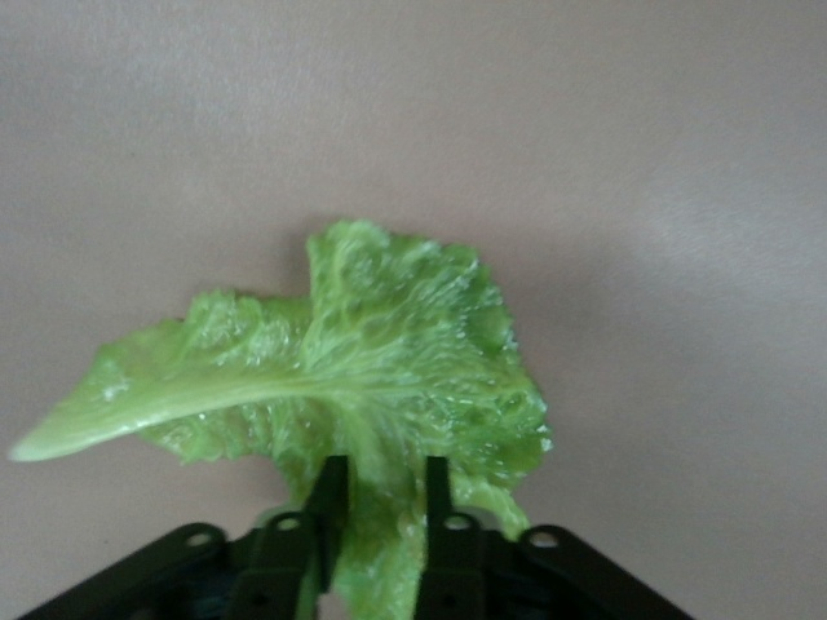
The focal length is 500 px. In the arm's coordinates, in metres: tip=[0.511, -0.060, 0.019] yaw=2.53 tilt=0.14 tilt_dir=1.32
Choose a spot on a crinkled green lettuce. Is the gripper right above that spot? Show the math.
Crinkled green lettuce: pixel (389, 368)
Spot straight below the gripper: (386, 504)
Gap right in the image ≈ 0.003 m
Gap up in the image ≈ 0.048 m
Image right, in the arm's axes = (cos(yaw), sin(yaw)) = (cos(2.53), sin(2.53)) = (-0.819, 0.574)
Image up, in the arm's axes = (-sin(yaw), cos(yaw)) = (-0.574, -0.819)
Move = gap right × image right + gap up × image up = 0.003 × (-0.819, 0.574) + 0.048 × (-0.574, -0.819) = (-0.030, -0.038) m
Goal = tip + move = (0.511, -0.060) + (-0.030, -0.038) = (0.481, -0.098) m
Length of the move = √((-0.030)² + (-0.038)²) = 0.048 m
Lined up (within 0.02 m)? 0.048 ≥ 0.02, so no
